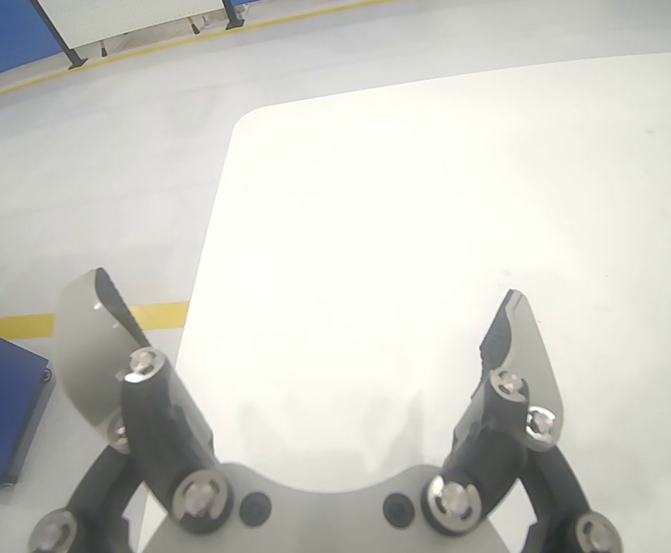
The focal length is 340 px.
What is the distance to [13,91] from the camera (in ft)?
9.316

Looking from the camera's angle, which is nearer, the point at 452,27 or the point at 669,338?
the point at 669,338

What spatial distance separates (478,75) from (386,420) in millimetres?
506

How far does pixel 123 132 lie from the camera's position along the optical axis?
78.78 inches

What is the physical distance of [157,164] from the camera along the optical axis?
1.746 metres

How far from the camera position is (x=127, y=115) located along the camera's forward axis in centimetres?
212.8

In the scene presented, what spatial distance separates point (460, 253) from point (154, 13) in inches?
140.59

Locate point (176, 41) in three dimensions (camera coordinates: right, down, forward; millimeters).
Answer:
(-1343, -1995, 2754)

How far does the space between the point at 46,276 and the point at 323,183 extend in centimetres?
160.4

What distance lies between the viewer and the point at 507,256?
12.20 inches

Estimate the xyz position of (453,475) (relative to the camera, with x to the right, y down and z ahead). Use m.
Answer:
(0.024, 0.040, 0.066)

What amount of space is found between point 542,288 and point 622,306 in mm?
61

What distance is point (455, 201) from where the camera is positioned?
1.173 feet

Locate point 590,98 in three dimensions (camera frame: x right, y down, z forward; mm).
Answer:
(334, -233, 426)

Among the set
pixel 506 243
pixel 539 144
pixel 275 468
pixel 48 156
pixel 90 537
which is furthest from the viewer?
pixel 48 156

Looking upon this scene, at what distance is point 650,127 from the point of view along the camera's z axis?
14.99 inches

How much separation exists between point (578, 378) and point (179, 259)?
1.359m

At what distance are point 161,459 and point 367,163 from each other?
0.395 meters

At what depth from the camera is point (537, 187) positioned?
0.351m

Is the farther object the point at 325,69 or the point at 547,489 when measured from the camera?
the point at 325,69

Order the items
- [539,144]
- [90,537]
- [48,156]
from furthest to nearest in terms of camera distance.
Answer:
[48,156], [539,144], [90,537]

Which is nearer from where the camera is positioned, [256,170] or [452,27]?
[256,170]

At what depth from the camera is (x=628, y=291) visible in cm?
27.3
